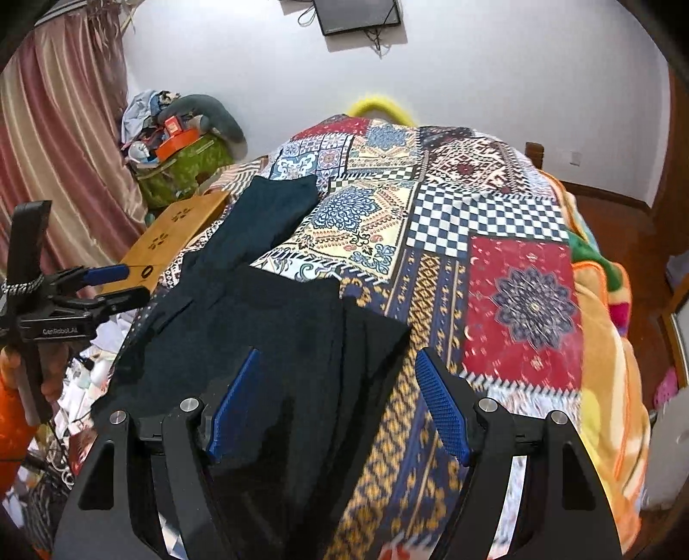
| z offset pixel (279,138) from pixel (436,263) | 113 cm |
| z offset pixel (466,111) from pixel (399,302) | 79 cm |
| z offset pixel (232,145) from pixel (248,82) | 35 cm |
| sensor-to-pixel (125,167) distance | 125 cm |
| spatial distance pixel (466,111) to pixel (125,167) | 214 cm |
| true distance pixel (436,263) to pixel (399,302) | 9 cm |
